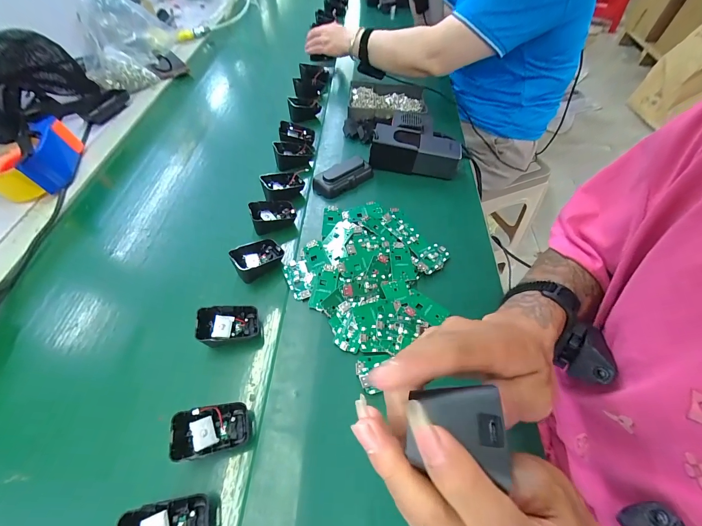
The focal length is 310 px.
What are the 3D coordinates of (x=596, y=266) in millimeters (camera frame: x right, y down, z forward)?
(247, 4, 311)

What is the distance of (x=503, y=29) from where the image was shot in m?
0.645

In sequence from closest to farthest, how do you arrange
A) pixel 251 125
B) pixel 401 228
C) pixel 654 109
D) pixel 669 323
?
pixel 669 323 → pixel 401 228 → pixel 251 125 → pixel 654 109

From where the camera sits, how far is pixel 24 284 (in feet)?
1.460

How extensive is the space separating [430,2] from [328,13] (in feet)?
1.233

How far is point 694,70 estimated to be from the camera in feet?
5.591

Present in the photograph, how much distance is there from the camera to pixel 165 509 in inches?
10.95

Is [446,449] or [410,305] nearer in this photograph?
[446,449]

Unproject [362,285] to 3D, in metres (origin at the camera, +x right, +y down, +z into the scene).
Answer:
(0.015, 0.030, 0.409)

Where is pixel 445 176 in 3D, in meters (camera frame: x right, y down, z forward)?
(0.172, -0.159, 0.566)

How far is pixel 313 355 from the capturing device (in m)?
0.369

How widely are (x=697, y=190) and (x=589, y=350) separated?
0.136m

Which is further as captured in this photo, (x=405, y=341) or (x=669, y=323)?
(x=405, y=341)

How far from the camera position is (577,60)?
0.706 m

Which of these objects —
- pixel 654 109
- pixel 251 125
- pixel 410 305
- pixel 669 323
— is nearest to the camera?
pixel 669 323

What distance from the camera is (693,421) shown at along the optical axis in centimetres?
19.0

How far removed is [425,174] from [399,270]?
0.763 feet

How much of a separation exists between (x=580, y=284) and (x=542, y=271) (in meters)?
0.034

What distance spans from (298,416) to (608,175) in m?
0.408

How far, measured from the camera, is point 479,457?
0.124m

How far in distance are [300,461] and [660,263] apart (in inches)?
13.73

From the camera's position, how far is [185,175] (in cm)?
56.7

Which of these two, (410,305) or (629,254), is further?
(410,305)
